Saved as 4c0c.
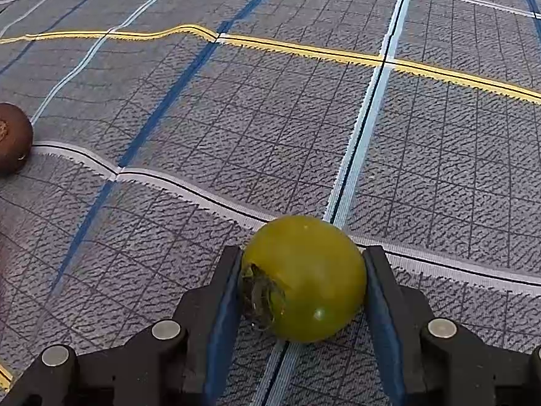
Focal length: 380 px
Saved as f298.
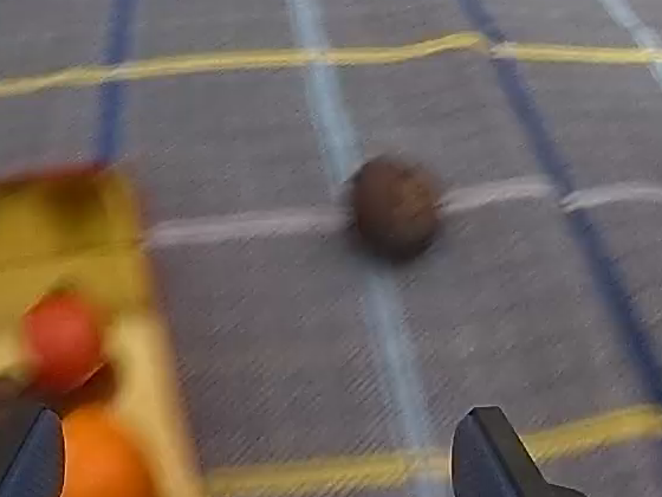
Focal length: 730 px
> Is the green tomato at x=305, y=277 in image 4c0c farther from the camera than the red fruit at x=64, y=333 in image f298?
No
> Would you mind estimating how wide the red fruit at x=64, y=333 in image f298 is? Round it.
3 centimetres
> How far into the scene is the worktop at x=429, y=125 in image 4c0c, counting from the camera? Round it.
17 centimetres
